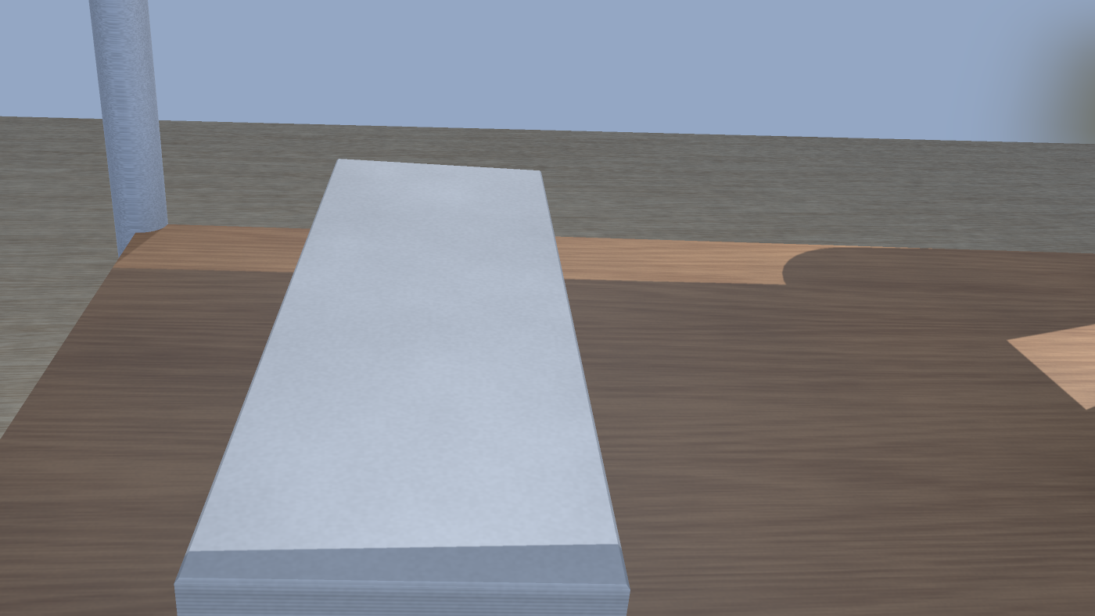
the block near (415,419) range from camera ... 127 millimeters
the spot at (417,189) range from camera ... 205 millimeters
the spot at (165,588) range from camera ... 163 millimeters
